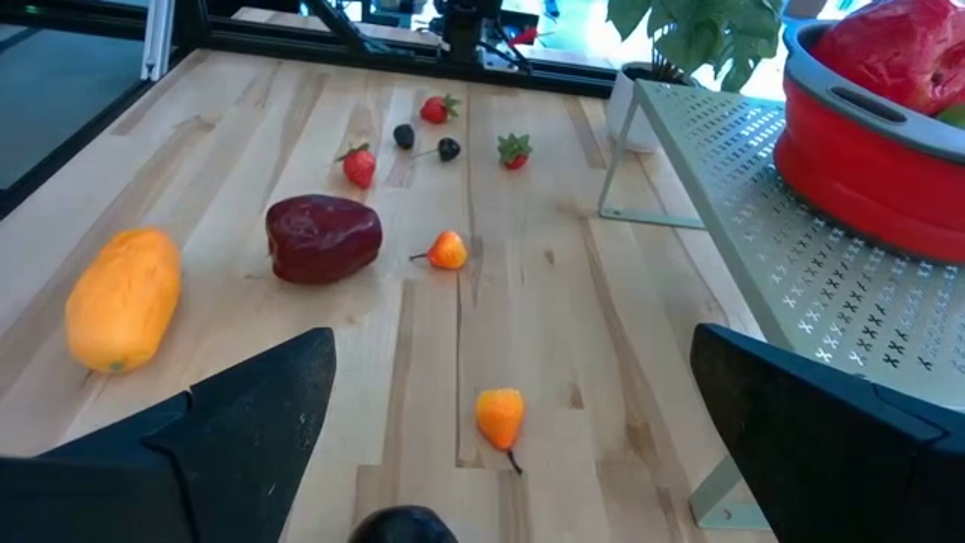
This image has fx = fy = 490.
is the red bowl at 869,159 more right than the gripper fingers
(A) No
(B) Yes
(B) Yes
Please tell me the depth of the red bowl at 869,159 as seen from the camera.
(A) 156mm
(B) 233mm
(B) 233mm
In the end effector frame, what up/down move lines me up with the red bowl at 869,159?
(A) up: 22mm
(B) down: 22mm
(A) up: 22mm
